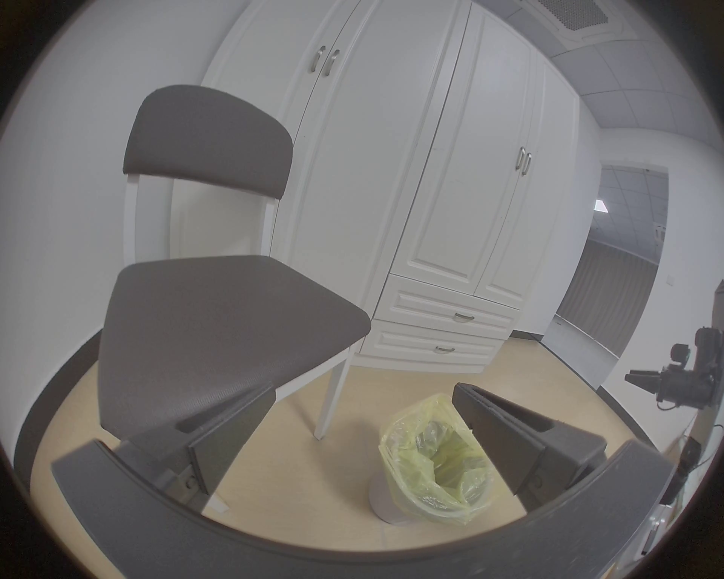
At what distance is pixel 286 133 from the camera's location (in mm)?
402

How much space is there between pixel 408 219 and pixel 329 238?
0.26 m

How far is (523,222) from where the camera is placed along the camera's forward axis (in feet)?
2.16

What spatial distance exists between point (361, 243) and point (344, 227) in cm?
7.1

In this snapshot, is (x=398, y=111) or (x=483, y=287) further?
(x=483, y=287)

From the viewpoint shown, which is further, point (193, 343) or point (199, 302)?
point (199, 302)

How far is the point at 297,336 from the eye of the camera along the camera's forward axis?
237 mm

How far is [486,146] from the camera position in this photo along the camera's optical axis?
0.52 m

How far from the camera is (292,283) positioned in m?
0.38

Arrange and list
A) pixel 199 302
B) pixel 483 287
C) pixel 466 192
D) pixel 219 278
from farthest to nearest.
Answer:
pixel 483 287 → pixel 466 192 → pixel 219 278 → pixel 199 302

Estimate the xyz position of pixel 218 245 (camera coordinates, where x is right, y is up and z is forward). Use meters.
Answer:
(-0.465, 0.147, 0.544)

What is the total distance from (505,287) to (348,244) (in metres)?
0.73

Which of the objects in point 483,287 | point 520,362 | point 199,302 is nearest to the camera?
point 199,302

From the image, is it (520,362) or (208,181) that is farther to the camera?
(520,362)

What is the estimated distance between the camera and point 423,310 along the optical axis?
74.7cm

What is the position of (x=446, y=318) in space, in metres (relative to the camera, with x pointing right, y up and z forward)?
(0.356, -0.118, 0.780)

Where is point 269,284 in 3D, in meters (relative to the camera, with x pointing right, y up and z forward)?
(-0.171, 0.010, 0.342)

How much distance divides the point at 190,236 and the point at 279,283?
475 mm

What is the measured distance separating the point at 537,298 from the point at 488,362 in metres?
1.27

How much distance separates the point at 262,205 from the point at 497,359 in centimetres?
166.7

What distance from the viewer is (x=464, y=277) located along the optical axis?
0.72 m

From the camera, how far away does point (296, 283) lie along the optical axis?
1.264 ft

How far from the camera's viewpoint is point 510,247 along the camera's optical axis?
697 mm
